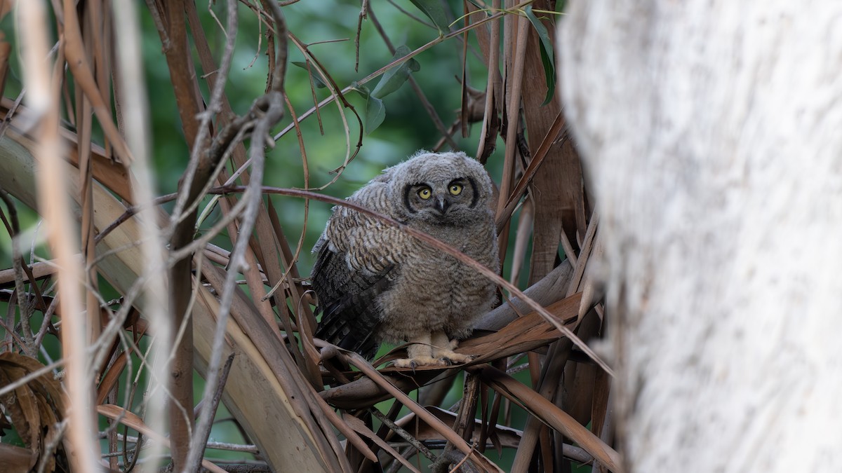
1. Tell me which of the great horned owl at pixel (403,265) and the point at (657,371) is more distant from the lens.
the great horned owl at pixel (403,265)
2. What's the depth to the point at (830,360)? No need to be exact.
0.76 meters
3. The point at (760,378) is how far from the camera? No need to be exact.
0.76 meters
4. Please tell me the depth of the point at (758,372) as seen from the camera. No need to be exact.
0.76 meters
5. how far away is the great horned owl at pixel (403,265) from the point at (657,371)
No need to be exact.
0.73 meters
